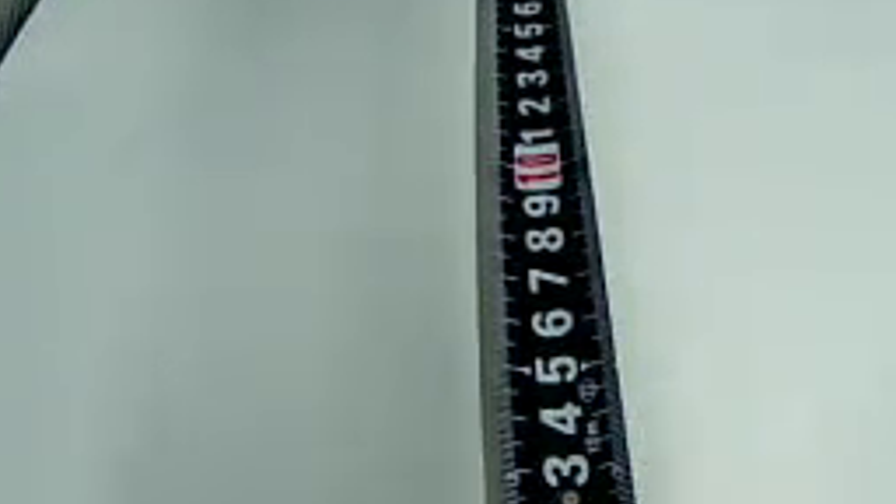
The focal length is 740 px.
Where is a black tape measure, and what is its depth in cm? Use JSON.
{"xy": [561, 442], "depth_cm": 12.5}
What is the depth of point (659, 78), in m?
0.201
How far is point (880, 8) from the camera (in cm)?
21.5
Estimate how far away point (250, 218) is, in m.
0.182
